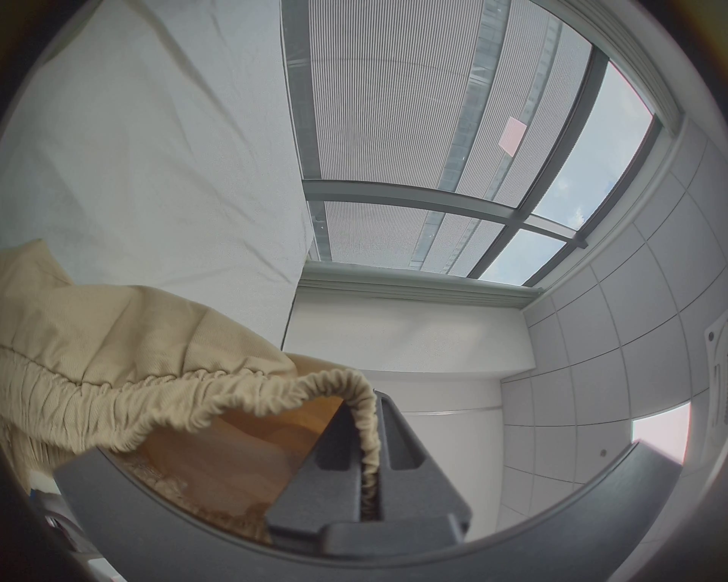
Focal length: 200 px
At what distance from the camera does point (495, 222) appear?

About 1.3 m.

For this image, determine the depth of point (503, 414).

2.2 m.

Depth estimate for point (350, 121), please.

Its depth is about 0.9 m.

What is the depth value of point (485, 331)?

Roughly 2.0 m.

